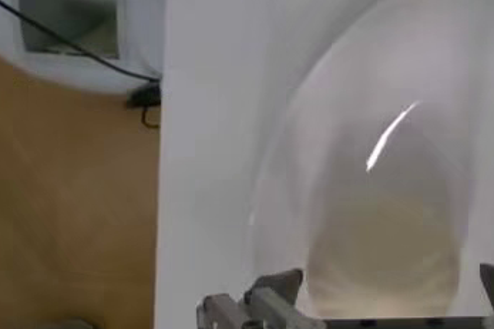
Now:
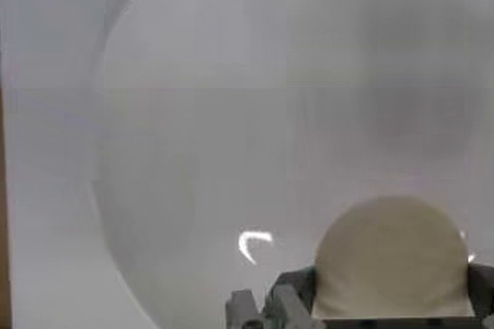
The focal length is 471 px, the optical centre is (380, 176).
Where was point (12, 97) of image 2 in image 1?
[168, 165]
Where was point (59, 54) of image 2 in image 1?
[218, 123]
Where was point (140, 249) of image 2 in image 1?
out of view
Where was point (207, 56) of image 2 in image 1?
[376, 136]
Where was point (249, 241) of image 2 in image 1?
out of view
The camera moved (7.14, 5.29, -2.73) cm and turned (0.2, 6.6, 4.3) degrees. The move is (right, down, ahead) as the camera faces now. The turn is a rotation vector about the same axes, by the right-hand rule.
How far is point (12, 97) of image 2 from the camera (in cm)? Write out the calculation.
In image 1: (168, 165)
Lens distortion: too large to triangulate
Estimated depth ≈ 28.3 cm
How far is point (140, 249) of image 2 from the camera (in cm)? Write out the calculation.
In image 1: out of view, so can't triangulate
Estimated depth ≈ 27.5 cm
